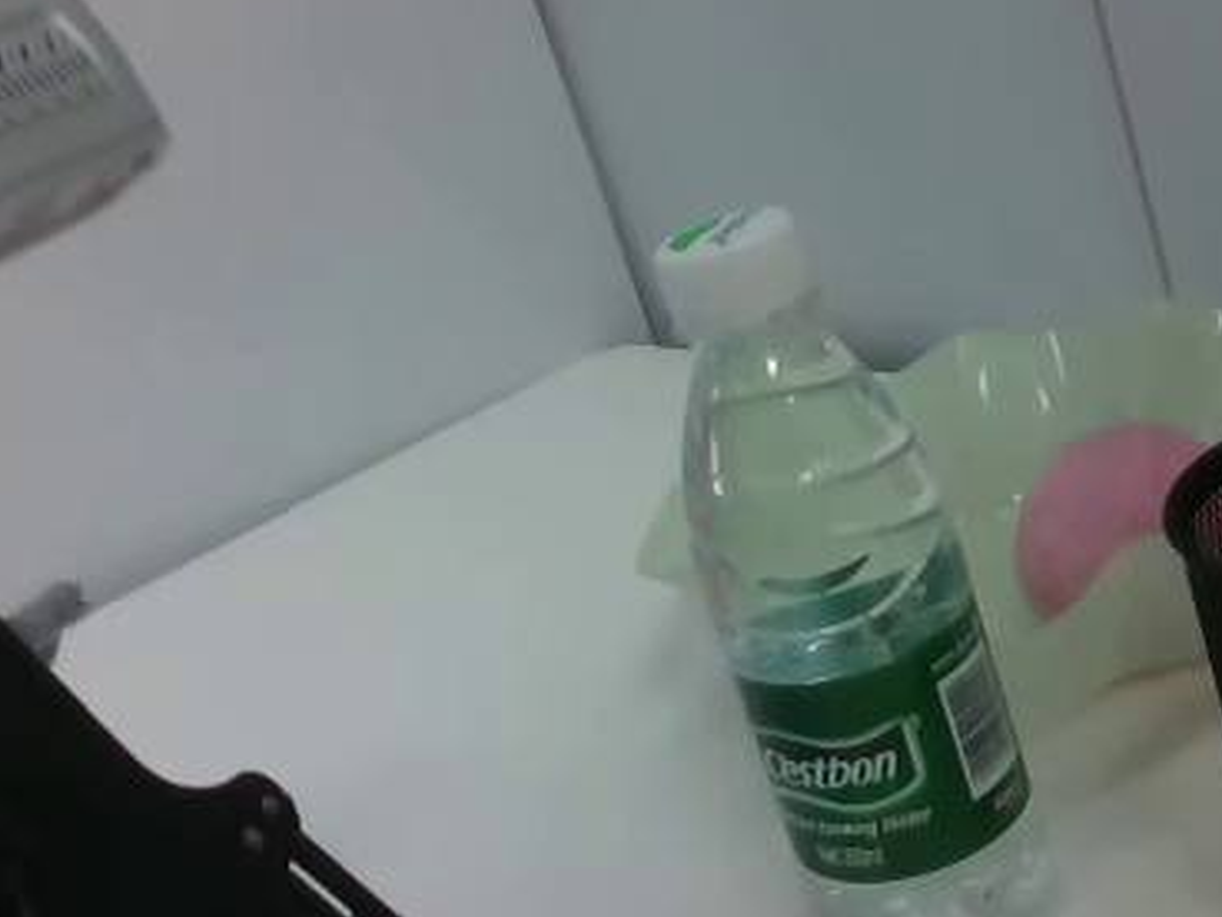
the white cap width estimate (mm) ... 32
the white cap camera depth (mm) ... 418
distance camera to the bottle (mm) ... 436
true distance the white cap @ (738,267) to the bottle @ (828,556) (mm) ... 67
